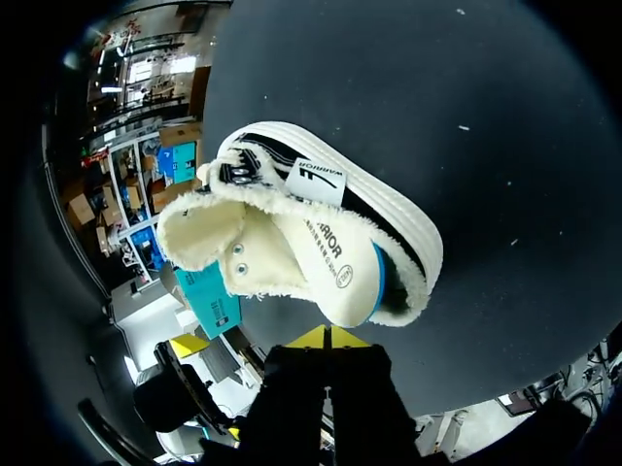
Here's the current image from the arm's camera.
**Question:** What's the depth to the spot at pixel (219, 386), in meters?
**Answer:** 2.066 m

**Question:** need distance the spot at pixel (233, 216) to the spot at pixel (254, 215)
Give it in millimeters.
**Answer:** 19 mm

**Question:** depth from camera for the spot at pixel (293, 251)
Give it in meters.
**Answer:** 0.162 m

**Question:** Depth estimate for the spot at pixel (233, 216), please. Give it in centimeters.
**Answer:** 15.3 cm

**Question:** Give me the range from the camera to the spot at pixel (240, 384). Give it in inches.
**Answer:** 86.0 in

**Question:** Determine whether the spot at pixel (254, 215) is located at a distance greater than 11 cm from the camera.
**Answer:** Yes

